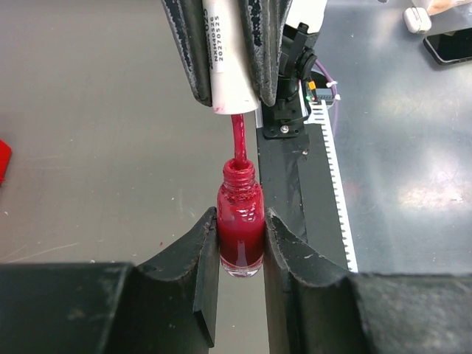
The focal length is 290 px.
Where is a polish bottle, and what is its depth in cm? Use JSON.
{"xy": [241, 223], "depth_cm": 11.1}
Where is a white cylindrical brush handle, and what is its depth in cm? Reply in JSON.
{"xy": [233, 95], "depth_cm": 9.6}
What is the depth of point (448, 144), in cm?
49.6
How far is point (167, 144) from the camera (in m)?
0.47
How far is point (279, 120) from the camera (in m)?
0.48
